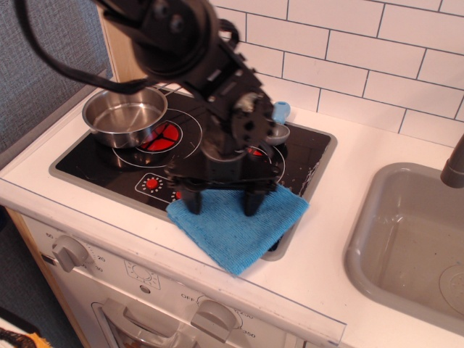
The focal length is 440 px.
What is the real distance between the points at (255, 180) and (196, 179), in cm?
5.4
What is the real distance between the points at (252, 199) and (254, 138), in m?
0.091
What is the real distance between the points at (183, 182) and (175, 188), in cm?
0.9
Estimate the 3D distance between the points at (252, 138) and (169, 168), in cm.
9.2
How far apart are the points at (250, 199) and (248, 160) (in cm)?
3.9
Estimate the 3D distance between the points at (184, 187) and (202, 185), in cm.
1.9
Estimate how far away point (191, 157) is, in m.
0.396
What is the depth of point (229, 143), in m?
0.334
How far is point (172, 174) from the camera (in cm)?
39.9
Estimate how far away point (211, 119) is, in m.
0.331
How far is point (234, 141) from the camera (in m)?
0.337
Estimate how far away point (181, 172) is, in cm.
38.7
